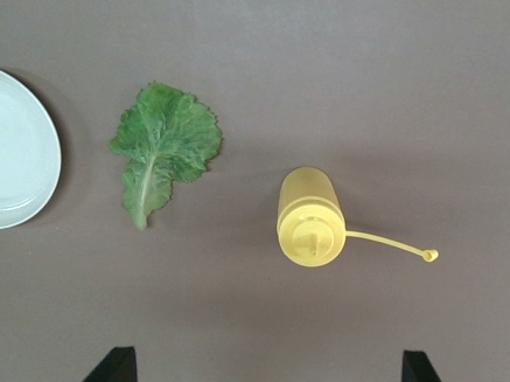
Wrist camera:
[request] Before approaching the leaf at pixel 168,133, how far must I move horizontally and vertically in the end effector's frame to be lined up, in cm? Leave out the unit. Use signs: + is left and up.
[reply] (+14.5, +9.1)
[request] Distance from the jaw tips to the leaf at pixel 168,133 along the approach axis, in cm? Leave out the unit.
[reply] 38.6
